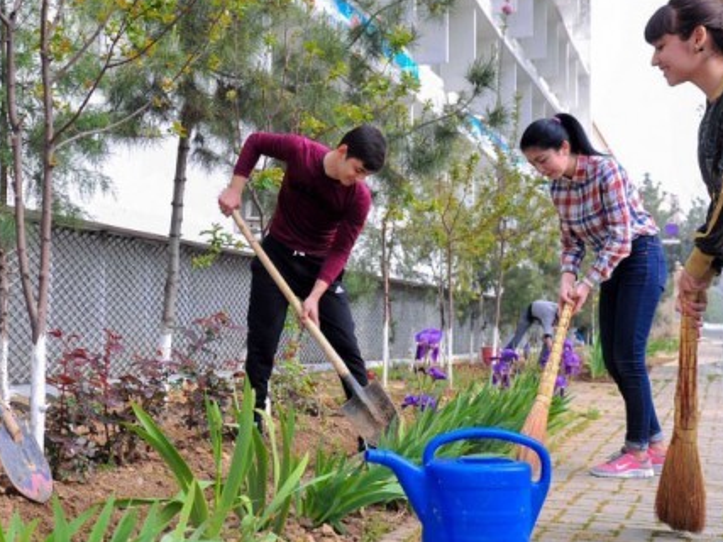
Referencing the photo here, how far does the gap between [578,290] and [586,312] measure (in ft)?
67.7

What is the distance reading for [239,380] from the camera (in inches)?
249

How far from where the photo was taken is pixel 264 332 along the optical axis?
5.34 metres

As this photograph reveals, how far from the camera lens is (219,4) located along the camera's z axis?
5.60 metres

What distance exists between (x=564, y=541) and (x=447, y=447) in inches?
43.7

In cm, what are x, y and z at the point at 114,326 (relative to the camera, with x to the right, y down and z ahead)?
(-235, 52, 1118)

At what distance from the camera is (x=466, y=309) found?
23.7 m

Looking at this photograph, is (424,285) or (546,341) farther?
(424,285)

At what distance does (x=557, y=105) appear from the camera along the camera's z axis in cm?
3942

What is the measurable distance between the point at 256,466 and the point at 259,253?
4.67 ft

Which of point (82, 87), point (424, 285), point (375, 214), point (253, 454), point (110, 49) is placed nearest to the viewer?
point (253, 454)

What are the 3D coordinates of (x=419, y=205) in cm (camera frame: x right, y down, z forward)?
(46, -53, 959)

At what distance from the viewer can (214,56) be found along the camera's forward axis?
6.75 metres

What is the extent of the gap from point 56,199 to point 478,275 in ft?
40.8

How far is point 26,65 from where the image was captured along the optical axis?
7144mm

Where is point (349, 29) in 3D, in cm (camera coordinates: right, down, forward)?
(-10, -200, 976)

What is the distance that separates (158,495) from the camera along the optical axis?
4.53 metres

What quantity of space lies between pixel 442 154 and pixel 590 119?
40.6 m

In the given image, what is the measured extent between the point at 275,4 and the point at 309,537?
4.74 m

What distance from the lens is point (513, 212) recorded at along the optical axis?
46.9 ft

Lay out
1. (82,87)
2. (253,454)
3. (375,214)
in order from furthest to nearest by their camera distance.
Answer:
(375,214), (82,87), (253,454)

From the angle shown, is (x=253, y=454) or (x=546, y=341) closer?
(x=253, y=454)
